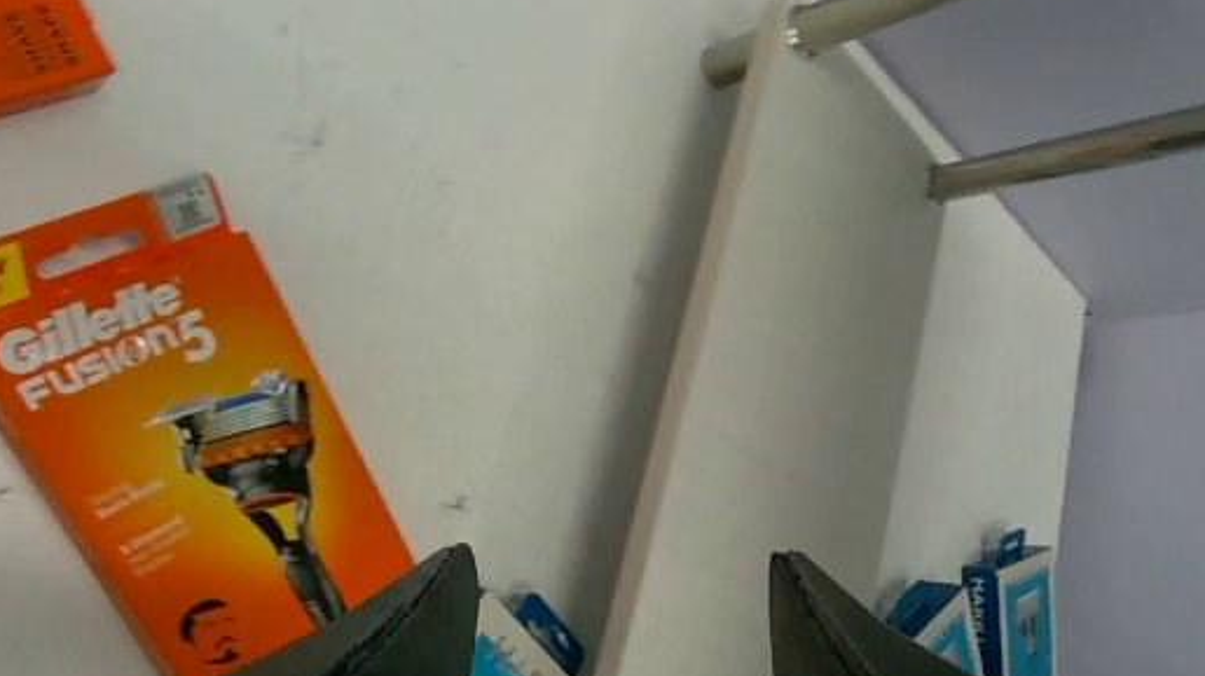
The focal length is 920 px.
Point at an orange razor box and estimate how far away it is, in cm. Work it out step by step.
Position in the image: (125, 333)
Endpoints: (41, 486), (305, 353)
Apparent span = sqrt((305 - 41)^2 + (486 - 353)^2) = 296 px
Physical span ≈ 10.0 cm
Distance = focal length * physical span / apparent span = 920 * 10.0 / 296 = 31.1 cm
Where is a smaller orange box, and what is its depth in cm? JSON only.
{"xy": [3, 38], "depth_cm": 28.5}
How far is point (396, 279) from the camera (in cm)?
40.9
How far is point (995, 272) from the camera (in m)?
0.83
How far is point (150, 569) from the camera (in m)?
0.32
